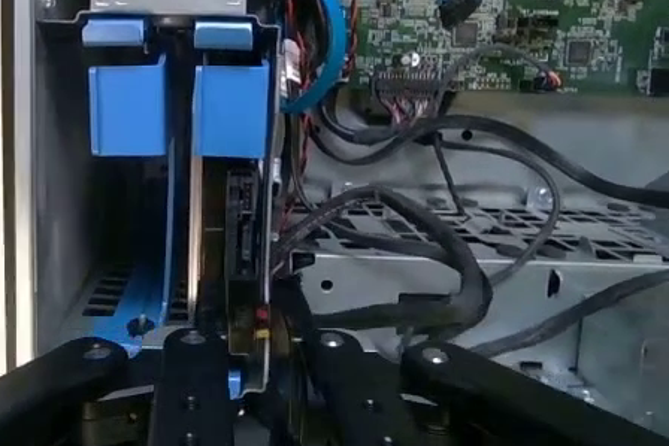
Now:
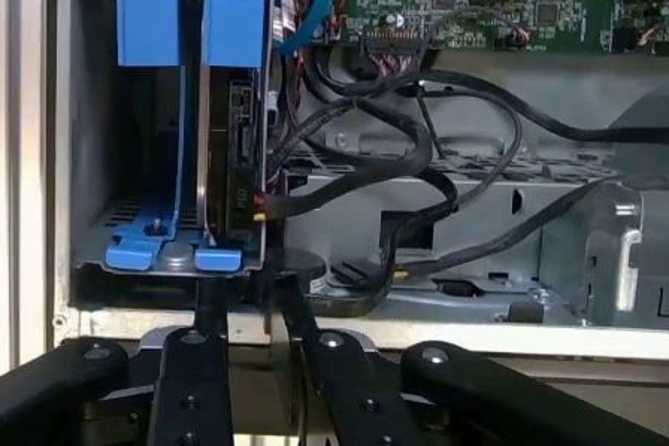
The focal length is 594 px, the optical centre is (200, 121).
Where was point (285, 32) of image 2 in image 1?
[290, 84]
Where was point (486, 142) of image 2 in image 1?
[507, 190]
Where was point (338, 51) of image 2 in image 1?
[345, 91]
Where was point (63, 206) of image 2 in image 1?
[26, 328]
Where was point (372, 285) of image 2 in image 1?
hidden
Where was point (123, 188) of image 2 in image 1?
[106, 252]
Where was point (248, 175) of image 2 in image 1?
[250, 289]
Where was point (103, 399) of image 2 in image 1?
on the gripper
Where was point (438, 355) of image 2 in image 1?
on the gripper
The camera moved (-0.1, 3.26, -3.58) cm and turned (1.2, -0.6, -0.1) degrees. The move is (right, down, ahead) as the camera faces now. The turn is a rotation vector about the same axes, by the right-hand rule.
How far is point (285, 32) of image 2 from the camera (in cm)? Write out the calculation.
Match in image 1: (290, 84)
Lens distortion: small
Corrected for the turn = (290, 84) rotated by (-1.2, 0.6, 0.1) degrees = (296, 97)
Parallax in y = 97 - 32 = 65 px
Pixels from centre = 97 - 121 = -24 px
Depth = (focal length · move down - pixels from centre · move ahead) / parallax = (594 · 3.26 - (-24) · (-3.58)) / 65 = (1936.44 - 85.92) / 65 = 1850.52 / 65 = 28.5 cm
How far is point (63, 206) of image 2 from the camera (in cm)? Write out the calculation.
Match in image 1: (26, 328)
Lens distortion: small
Corrected for the turn = (26, 328) rotated by (-1.2, 0.6, 0.1) degrees = (31, 341)
Parallax in y = 341 - 206 = 135 px
Pixels from centre = 341 - 121 = 220 px
Depth = (focal length · move down - pixels from centre · move ahead) / parallax = (594 · 3.26 - 220 · (-3.58)) / 135 = (1936.44 - (-787.6)) / 135 = 2724.04 / 135 = 20.2 cm
